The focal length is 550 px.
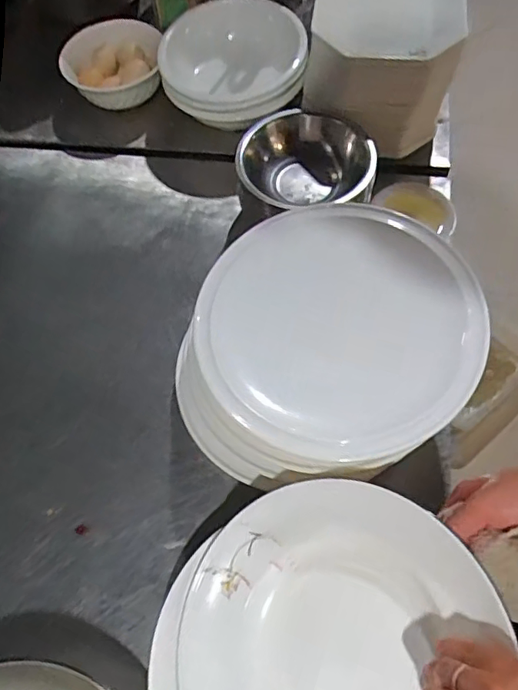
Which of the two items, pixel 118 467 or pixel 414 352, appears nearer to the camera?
pixel 414 352

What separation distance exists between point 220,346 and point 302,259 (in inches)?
5.64

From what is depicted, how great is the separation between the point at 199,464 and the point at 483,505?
12.88 inches

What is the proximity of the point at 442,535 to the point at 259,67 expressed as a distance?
0.744 metres

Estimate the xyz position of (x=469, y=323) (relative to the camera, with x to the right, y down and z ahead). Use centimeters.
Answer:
(21.5, -2.2, 56.1)

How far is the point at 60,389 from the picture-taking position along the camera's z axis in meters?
0.710

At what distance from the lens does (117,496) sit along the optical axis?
2.116 feet

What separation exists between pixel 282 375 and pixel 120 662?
340 millimetres

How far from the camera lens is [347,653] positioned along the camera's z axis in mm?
503

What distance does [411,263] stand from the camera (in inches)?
23.95

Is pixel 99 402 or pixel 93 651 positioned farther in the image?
pixel 99 402

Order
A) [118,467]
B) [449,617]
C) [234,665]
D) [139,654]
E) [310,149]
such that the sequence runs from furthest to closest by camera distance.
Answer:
[310,149], [118,467], [139,654], [234,665], [449,617]

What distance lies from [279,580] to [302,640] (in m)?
0.056

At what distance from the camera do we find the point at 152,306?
78.4 cm

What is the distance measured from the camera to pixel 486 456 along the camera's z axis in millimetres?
1448

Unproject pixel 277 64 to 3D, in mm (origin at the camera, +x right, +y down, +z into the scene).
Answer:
(29, -448, 879)

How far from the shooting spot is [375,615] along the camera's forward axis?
19.98 inches

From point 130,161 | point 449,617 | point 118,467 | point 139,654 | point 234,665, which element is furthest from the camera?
point 130,161

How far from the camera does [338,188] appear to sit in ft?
2.521

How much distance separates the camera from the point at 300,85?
0.838 m

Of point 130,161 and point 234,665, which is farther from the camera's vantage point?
point 130,161

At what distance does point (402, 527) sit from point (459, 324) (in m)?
0.215

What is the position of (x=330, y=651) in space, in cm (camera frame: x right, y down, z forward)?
(6.6, 28.3, 50.7)
